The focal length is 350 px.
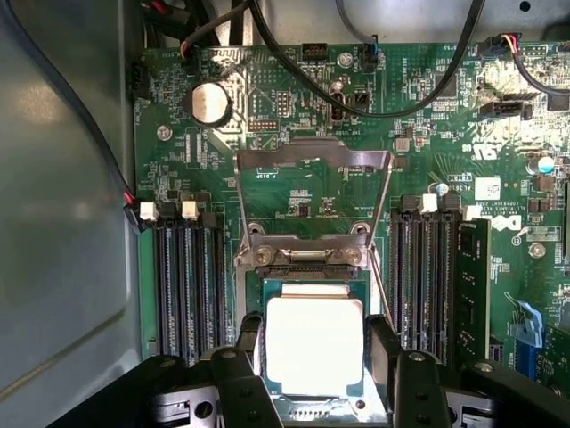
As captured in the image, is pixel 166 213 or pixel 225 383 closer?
pixel 225 383

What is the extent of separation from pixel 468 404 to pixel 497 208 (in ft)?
0.418

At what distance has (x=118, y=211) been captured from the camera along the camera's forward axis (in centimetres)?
17.3

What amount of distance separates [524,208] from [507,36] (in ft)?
0.282

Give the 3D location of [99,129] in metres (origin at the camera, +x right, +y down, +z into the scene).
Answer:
(-0.080, -0.038, 0.151)

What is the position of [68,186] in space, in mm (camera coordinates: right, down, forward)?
(-84, -12, 135)

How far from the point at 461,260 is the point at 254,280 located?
10.7cm

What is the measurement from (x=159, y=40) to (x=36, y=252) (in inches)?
5.42

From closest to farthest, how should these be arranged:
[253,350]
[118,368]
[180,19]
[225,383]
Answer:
[225,383]
[253,350]
[180,19]
[118,368]

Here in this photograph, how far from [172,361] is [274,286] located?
0.062 metres

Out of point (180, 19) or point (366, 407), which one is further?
point (366, 407)

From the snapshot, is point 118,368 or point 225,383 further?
point 118,368

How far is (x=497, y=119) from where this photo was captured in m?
0.182

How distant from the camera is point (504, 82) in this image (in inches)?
7.12

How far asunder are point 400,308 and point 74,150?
17.0 centimetres

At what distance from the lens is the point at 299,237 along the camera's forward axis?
0.605 ft

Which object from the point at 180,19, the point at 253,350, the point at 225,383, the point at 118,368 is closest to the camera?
the point at 225,383

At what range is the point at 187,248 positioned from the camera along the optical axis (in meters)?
0.186

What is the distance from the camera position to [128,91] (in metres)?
0.181

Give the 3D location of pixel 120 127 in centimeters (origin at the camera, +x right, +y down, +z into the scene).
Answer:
(-8.3, -4.6, 17.7)

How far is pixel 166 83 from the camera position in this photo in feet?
0.605

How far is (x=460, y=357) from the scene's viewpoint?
0.178 meters

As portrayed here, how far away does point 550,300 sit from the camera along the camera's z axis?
0.613 feet
